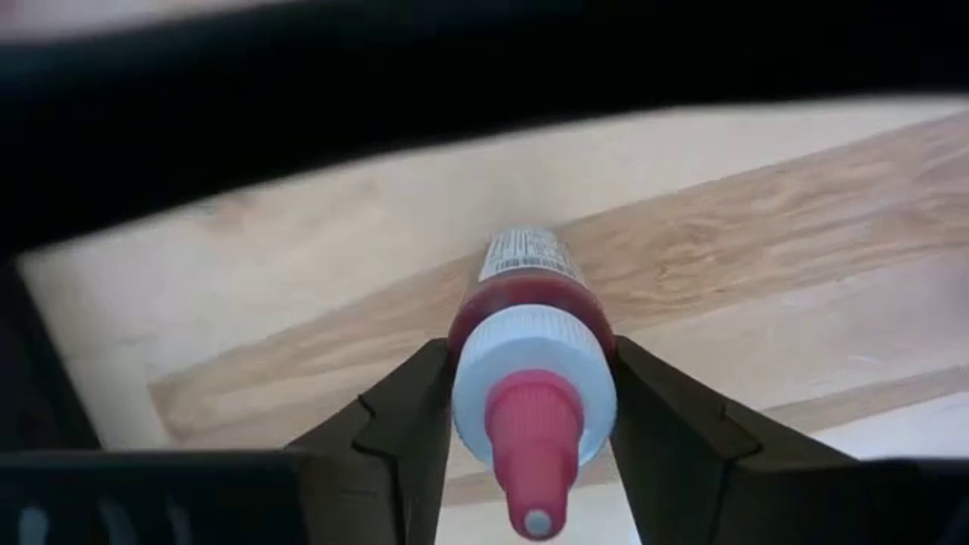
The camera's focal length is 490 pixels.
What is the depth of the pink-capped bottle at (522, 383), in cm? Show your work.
Actual size ~ 2.6 cm
Endpoints: (454, 385), (611, 381)
Size in the image = sqrt((611 - 454)**2 + (385 - 381)**2) = 157 px
Depth = focal length * actual size / size in the image = 490 * 2.6 / 157 = 8.1 cm
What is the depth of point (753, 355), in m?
0.178
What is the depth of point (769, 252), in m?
0.169
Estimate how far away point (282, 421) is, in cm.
21.3
